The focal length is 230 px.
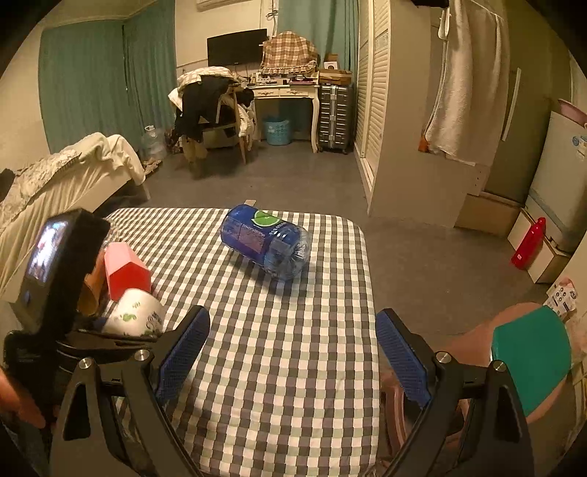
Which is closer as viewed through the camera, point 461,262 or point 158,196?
point 461,262

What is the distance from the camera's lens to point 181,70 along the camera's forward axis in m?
2.036

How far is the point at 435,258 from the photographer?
104.3cm

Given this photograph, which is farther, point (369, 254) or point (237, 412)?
point (369, 254)

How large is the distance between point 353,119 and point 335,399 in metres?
2.389

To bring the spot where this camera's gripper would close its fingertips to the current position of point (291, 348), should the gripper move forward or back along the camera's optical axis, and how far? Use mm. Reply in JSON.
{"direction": "forward", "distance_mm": 91}

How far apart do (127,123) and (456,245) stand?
13.853 ft

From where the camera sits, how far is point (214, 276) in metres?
0.294

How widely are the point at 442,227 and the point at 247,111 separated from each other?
175.6 cm

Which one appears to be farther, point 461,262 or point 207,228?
point 461,262

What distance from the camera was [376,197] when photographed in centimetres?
120.9

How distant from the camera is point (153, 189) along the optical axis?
1.691 metres

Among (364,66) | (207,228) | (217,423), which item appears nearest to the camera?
(217,423)

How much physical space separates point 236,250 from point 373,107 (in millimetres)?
1681

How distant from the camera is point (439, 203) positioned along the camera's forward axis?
44.63 inches

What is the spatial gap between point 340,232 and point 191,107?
152.6cm

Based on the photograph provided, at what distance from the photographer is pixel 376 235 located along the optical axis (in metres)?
1.194

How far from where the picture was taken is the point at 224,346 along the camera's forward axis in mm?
220

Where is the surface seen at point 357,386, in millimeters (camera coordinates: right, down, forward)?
(64, 137, 185)

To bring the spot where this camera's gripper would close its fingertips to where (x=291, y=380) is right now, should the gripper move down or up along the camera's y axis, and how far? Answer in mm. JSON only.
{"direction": "down", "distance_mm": 94}

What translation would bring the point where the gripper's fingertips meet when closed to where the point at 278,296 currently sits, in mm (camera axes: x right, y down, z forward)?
(-19, 25, 143)

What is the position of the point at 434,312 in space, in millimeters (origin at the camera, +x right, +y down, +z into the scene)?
(614, 289, 816)

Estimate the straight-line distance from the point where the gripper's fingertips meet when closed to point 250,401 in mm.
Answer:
126

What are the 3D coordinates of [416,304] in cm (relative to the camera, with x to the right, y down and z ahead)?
(53.6, 25.4, 85.6)

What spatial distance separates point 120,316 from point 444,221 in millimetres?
1558

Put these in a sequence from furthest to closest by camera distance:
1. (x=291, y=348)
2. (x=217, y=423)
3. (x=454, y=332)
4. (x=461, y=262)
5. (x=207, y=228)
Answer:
(x=461, y=262) > (x=454, y=332) > (x=207, y=228) > (x=291, y=348) > (x=217, y=423)

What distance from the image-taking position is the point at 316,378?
194mm
